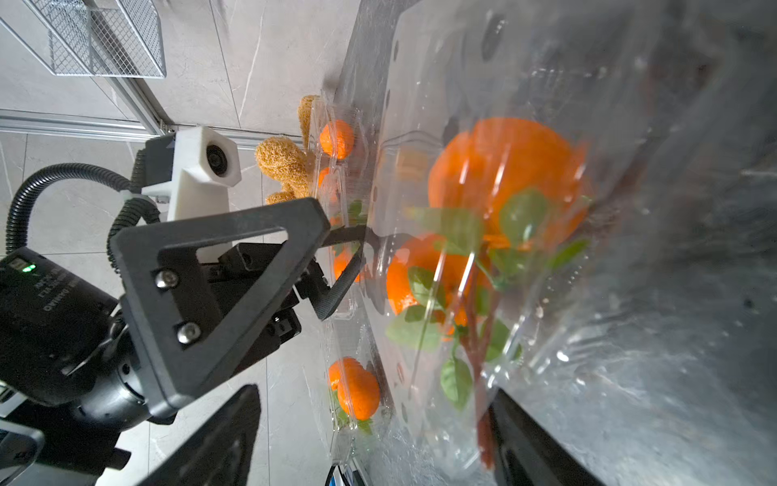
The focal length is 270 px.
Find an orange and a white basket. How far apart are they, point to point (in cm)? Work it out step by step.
Orange: pixel (338, 130), depth ≈ 42.1 cm
White basket: pixel (101, 41), depth ≈ 38.3 cm
Difference in the image plane ≈ 34.5 cm
Depth difference = 42.1 − 38.3 = 3.8 cm
Total distance = √(difference in the image plane² + depth difference²) = √(34.5² + 3.8²) = 34.7 cm
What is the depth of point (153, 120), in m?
0.63
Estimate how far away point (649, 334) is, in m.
0.10
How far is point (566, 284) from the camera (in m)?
0.13
